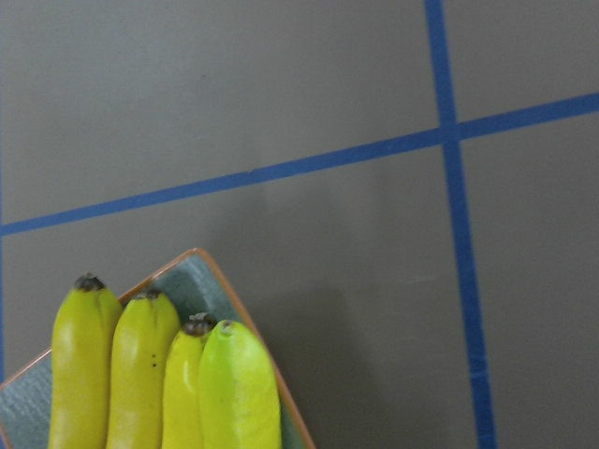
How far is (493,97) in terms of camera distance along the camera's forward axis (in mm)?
264

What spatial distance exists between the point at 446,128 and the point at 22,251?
0.36 metres

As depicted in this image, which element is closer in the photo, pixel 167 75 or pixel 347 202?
pixel 347 202

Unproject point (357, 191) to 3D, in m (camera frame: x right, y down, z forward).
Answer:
(0.039, -0.024, 0.291)

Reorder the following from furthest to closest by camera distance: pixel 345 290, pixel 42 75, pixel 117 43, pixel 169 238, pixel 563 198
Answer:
pixel 42 75 > pixel 117 43 > pixel 169 238 > pixel 345 290 > pixel 563 198

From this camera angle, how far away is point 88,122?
1.187 ft

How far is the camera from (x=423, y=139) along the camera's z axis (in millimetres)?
279

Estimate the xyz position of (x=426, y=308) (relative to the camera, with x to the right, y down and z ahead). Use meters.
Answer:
(0.081, 0.052, 0.276)

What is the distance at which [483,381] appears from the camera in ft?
0.87

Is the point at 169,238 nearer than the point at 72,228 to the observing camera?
Yes

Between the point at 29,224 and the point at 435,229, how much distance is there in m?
0.34

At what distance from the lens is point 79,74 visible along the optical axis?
14.43 inches

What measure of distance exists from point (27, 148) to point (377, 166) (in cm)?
30.7

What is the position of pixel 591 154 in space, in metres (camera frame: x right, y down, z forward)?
(0.167, -0.041, 0.248)

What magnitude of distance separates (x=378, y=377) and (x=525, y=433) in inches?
3.53

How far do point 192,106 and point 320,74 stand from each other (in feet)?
0.33

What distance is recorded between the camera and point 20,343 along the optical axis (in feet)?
1.23

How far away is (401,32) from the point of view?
28.7 centimetres

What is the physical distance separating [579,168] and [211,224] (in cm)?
23.9

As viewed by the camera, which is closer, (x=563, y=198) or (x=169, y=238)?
(x=563, y=198)

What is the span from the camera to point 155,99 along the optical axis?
340mm

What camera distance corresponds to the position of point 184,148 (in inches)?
12.97

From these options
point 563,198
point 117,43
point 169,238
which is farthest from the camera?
point 117,43
